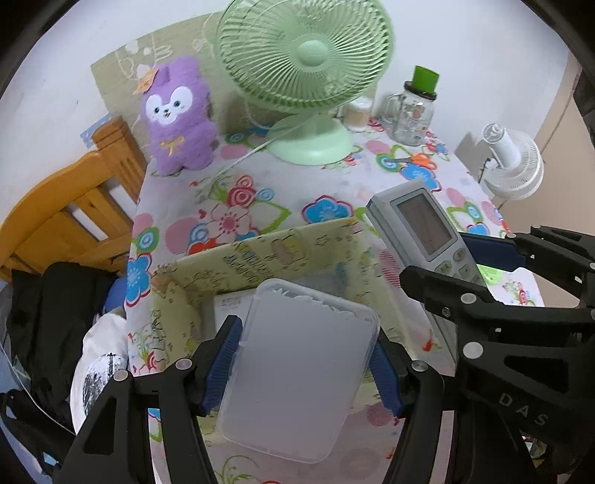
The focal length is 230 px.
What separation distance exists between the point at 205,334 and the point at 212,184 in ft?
0.818

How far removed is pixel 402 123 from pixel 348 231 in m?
0.355

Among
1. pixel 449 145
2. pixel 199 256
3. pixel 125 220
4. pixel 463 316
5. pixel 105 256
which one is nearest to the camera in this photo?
pixel 463 316

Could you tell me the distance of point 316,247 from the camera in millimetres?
217

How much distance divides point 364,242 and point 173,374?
0.173 meters

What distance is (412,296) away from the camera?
0.367 ft

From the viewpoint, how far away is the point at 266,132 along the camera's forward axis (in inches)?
16.90

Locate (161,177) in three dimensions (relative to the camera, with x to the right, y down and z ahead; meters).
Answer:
(-0.276, -0.165, 0.373)

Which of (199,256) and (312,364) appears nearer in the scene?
(312,364)

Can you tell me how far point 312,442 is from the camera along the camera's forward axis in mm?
80

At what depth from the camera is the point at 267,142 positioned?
1.270 ft

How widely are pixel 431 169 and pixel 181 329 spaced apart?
19.59 inches

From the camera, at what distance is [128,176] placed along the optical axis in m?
0.371

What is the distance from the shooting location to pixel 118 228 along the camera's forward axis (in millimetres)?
490

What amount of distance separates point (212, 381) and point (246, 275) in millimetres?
157

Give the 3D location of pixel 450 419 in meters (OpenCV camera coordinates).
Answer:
(0.191, 0.202, 0.190)

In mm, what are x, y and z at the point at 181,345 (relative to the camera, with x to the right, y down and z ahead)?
(-108, 78, 179)

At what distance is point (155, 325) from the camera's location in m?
0.155

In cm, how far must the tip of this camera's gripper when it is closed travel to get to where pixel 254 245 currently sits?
8.7

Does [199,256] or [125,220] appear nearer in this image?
[199,256]

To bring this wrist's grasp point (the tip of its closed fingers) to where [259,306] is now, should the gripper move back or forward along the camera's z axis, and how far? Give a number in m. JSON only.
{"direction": "back", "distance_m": 0.037}

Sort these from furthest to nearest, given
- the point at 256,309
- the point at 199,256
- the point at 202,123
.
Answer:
1. the point at 202,123
2. the point at 199,256
3. the point at 256,309

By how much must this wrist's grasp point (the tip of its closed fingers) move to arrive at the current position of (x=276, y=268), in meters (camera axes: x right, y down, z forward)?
(-0.023, -0.027, 0.097)

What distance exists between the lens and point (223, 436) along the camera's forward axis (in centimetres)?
8.1

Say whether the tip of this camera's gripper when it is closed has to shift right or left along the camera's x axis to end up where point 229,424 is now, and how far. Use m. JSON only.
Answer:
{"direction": "left", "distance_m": 0.033}

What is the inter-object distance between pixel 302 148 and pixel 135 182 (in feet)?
1.231

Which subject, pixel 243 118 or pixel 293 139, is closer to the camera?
pixel 293 139
